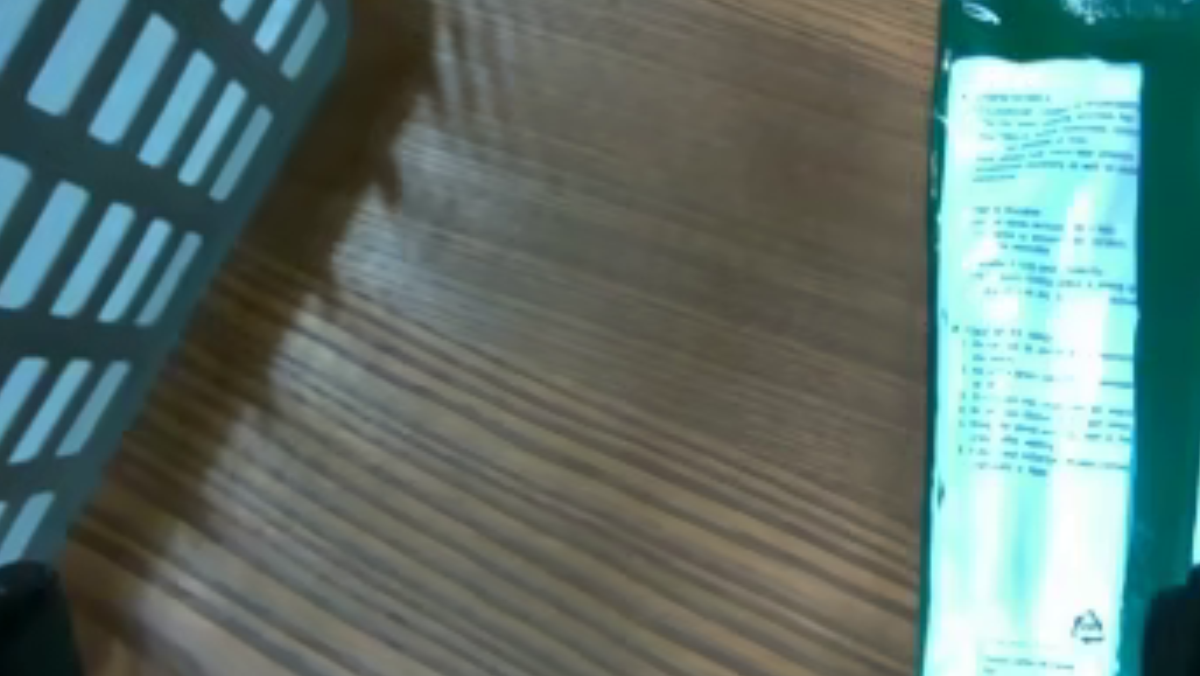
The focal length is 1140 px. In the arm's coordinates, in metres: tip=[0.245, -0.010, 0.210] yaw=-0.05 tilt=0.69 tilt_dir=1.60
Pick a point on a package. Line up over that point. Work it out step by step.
Package: pixel (1191, 127)
Spot straight below the gripper: (675, 531)
Gap right in the picture ≈ 0.141 m
Gap up in the picture ≈ 0.107 m
Picture right, in the arm's axes = (cos(yaw), sin(yaw)) = (cos(-0.05), sin(-0.05)) = (0.999, -0.050)
Picture up, in the arm's axes = (-sin(yaw), cos(yaw)) = (0.050, 0.999)
Move = gap right * picture right + gap up * picture up = 0.141 * (0.999, -0.050) + 0.107 * (0.050, 0.999) = (0.146, 0.100) m
New position = tip + move = (0.245, -0.010) + (0.146, 0.100) = (0.391, 0.090) m
Distance to move = sqrt(0.146^2 + 0.100^2) = 0.177 m
Lined up before moving (within 0.02 m)? 0.177 >= 0.02, so no
